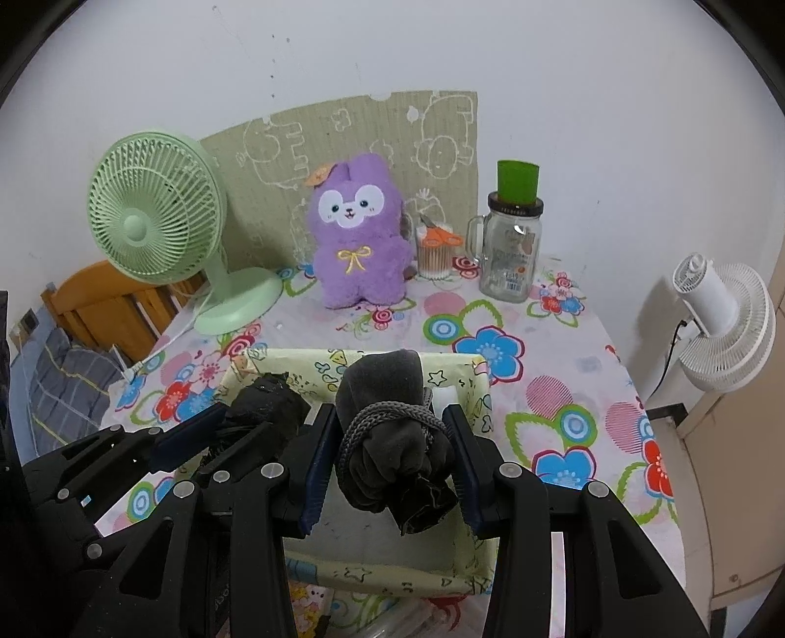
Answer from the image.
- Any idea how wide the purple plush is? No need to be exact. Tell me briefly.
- Approximately 12 centimetres.
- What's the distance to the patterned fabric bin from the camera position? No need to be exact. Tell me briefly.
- 12 centimetres.
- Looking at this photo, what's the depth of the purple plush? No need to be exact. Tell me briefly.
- About 37 centimetres.
